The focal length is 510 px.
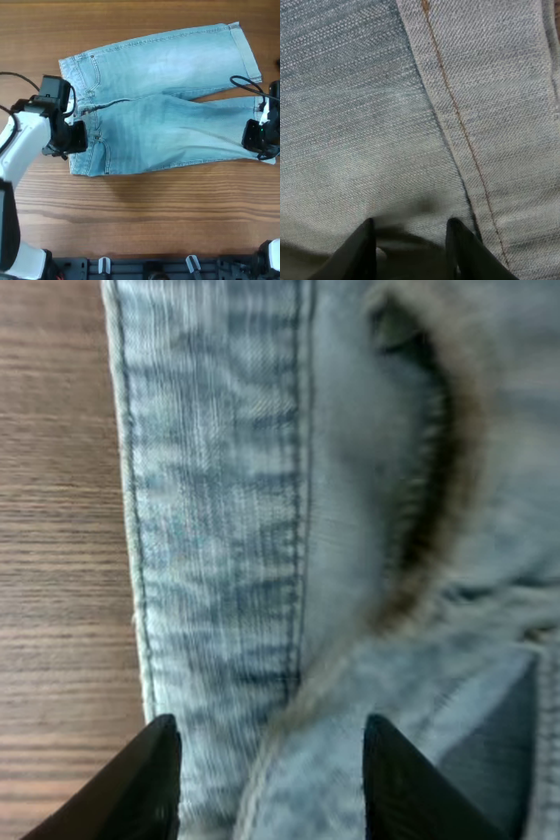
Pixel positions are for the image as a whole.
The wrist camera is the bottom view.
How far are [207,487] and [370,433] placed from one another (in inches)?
1.52

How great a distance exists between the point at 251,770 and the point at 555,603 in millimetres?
94

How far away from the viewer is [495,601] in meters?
0.131

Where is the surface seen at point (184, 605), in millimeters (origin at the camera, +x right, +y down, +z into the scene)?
(-23, 11, 121)

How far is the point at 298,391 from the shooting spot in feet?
0.351

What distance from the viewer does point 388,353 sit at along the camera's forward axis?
0.108 m

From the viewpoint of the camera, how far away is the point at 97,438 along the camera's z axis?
0.108 metres

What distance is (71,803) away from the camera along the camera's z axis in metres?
0.062

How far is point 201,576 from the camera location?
119 mm

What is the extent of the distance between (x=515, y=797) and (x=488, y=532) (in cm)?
9.0

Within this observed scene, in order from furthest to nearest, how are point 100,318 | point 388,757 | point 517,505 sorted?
point 517,505, point 100,318, point 388,757

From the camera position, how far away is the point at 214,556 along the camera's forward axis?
0.118m

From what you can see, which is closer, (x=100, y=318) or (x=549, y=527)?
(x=100, y=318)

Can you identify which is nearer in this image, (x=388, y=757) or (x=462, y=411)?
(x=388, y=757)

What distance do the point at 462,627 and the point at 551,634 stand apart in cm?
2.8

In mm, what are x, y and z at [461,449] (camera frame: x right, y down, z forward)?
(42, -26, 118)

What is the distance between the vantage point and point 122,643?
12.7cm

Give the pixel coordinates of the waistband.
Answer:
(214, 514)
